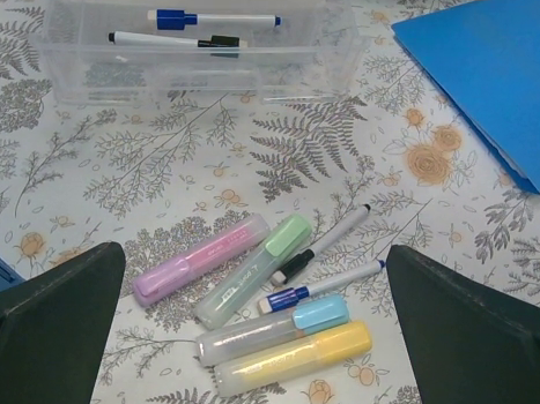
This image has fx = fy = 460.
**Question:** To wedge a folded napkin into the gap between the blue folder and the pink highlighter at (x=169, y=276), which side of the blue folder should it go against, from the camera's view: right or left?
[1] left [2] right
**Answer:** 1

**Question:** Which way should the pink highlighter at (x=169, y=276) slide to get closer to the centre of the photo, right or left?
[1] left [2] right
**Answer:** 2

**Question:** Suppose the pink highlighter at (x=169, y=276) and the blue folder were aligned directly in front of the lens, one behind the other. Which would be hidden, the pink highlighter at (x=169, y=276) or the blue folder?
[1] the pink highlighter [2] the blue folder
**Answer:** 2

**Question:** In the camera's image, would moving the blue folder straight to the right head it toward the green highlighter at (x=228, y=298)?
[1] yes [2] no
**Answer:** 2

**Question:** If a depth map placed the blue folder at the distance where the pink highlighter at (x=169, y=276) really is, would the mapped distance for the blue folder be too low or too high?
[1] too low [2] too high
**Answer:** 1

